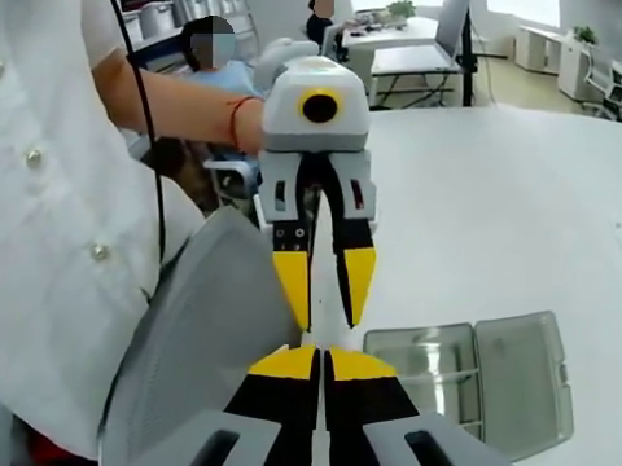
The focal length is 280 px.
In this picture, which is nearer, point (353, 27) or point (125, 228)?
point (125, 228)

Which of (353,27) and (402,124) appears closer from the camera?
(402,124)

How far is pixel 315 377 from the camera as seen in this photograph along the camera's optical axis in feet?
0.285

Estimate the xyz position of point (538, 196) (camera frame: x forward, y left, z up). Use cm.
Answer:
(36.7, -41.0, 6.4)

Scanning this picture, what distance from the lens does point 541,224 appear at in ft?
1.081

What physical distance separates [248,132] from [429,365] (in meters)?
0.318

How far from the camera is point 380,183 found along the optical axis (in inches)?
19.01

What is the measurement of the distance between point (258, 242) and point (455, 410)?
300mm

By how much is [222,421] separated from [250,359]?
0.876ft

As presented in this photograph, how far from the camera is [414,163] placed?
50.0 cm

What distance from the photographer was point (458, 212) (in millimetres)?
393

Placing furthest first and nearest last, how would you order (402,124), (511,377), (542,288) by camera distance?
1. (402,124)
2. (542,288)
3. (511,377)

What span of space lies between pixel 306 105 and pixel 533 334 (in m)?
0.323

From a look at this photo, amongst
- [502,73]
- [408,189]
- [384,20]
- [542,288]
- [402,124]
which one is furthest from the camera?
[502,73]

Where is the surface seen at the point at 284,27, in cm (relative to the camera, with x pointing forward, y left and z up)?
(319.7, 42.5, 301.0)

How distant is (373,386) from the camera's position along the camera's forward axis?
7.7 cm

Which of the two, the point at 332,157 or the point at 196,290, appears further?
the point at 196,290

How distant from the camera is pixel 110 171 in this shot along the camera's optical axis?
0.170m

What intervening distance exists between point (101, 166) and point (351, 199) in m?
0.193

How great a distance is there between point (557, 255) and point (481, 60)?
4.641m

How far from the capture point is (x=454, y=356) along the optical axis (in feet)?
0.839

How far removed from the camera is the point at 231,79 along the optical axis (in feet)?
3.446

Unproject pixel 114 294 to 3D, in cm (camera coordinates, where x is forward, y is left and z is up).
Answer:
(16.1, 14.5, -4.6)
